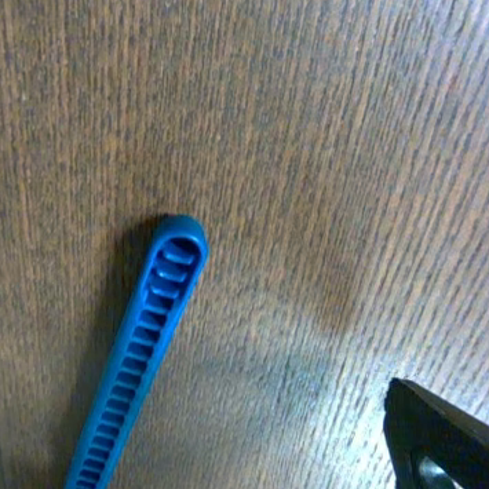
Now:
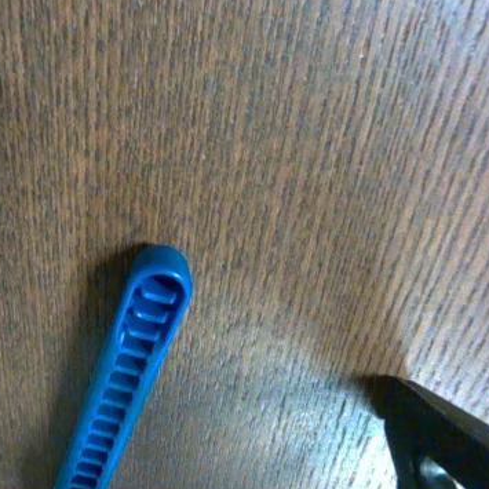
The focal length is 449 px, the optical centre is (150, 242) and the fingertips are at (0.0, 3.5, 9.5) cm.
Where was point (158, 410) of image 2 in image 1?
[175, 369]
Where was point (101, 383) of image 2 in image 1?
[125, 338]
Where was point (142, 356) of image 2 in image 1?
[163, 312]
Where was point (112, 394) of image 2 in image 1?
[135, 348]
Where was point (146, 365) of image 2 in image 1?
[166, 320]
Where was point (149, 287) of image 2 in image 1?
[170, 249]
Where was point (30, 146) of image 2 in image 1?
[70, 127]
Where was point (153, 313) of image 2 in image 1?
[173, 273]
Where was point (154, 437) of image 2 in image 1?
[170, 395]
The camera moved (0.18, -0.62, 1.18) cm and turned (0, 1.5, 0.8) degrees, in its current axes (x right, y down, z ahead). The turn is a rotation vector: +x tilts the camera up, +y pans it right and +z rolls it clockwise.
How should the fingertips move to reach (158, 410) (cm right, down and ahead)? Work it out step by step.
In image 1: (175, 369)
Lens distortion: small
With the camera's turn undone = (175, 369) rotated by (0, -1.5, -0.8) degrees = (165, 369)
Disparity in y = 369 − 410 = -41 px
Pixels from centre = 369 − 242 = 127 px
Depth = (focal length × move down − pixels from centre × move ahead) / disparity = (449 × (-0.62) − 127 × 1.18) / (-41) = (-278.38 − 149.86) / (-41) = -428.24 / (-41) = 10.4 cm
Right of the camera = (x − centre x) × depth / focal length = (158 − 150) × 10.4 / 449 = 0.2 cm
Down from the camera = (y − centre y) × depth / focal length = (410 − 242) × 10.4 / 449 = 3.9 cm
Offset = (right, down, depth) − fingertips = (0.2, 3.9, 10.4) − (0.0, 3.5, 9.5) = (0.2, 0.4, 0.9) cm
Between the fingers? maybe
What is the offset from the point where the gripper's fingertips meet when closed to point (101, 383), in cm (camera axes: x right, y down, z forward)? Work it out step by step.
In image 1: (125, 338)
Lens distortion: small
With the camera's turn undone = (125, 338) rotated by (0, -1.5, -0.8) degrees = (115, 339)
Disparity in y = 339 − 383 = -44 px
Pixels from centre = 339 − 242 = 97 px
Depth = (focal length × move down − pixels from centre × move ahead) / disparity = (449 × (-0.62) − 97 × 1.18) / (-44) = (-278.38 − 114.46) / (-44) = -392.84 / (-44) = 8.9 cm
Right of the camera = (x − centre x) × depth / focal length = (101 − 150) × 8.9 / 449 = -1.0 cm
Down from the camera = (y − centre y) × depth / focal length = (383 − 242) × 8.9 / 449 = 2.8 cm
Offset = (right, down, depth) − fingertips = (-1.0, 2.8, 8.9) − (0.0, 3.5, 9.5) = (-1.0, -0.7, -0.6) cm
Between the fingers? yes
